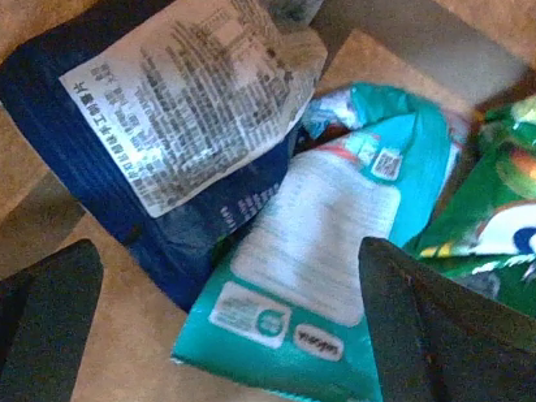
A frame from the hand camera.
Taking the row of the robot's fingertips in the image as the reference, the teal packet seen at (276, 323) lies below it.
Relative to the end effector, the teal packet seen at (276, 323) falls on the right.
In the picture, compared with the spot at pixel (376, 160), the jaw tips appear lower.
